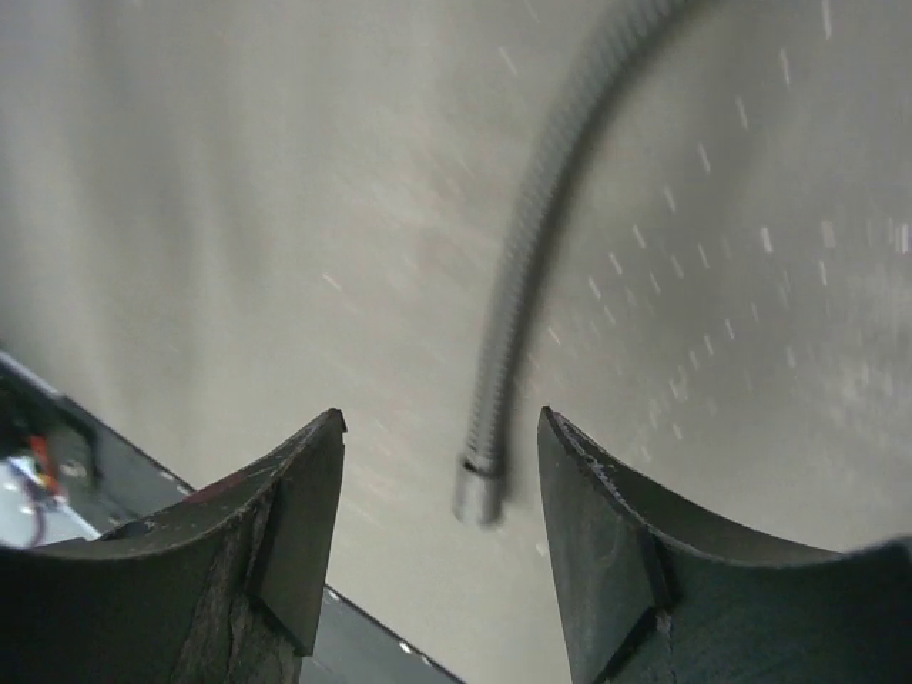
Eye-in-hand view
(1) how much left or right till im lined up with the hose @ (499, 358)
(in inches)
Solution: Right by 0.8 inches
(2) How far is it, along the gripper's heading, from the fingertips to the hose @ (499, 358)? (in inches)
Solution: 2.2 inches
